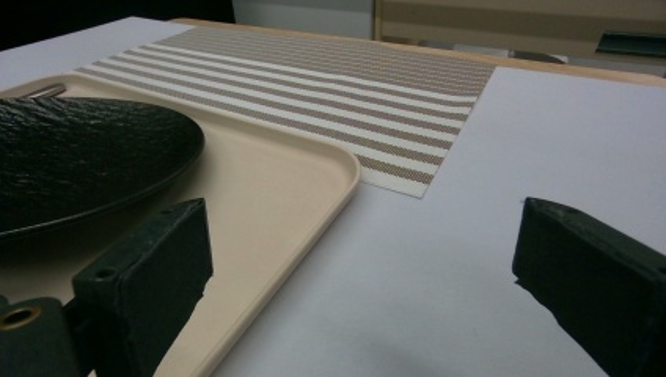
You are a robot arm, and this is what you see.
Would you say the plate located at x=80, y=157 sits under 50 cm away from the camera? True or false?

true

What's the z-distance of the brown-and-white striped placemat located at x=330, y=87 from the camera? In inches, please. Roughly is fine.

13 in

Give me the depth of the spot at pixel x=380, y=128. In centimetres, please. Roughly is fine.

27 cm

